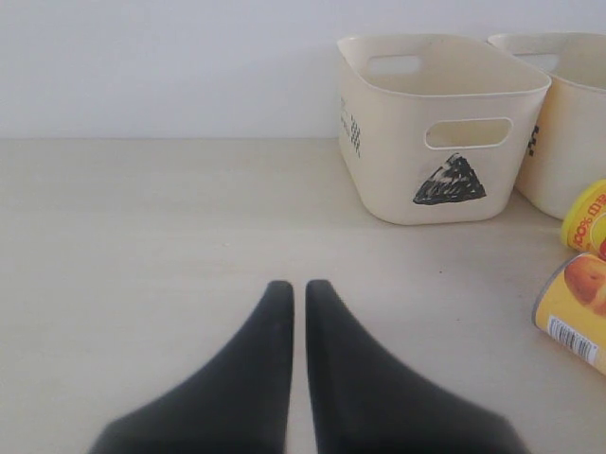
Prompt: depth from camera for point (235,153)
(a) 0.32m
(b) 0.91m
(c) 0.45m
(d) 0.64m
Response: d

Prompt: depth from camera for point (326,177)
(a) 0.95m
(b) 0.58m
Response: b

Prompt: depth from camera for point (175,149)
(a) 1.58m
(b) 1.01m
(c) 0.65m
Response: c

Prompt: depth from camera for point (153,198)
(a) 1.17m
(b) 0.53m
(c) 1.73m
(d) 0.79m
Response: b

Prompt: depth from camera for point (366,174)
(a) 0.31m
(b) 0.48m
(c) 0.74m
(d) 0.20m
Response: b

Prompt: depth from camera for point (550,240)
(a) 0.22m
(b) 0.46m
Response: b

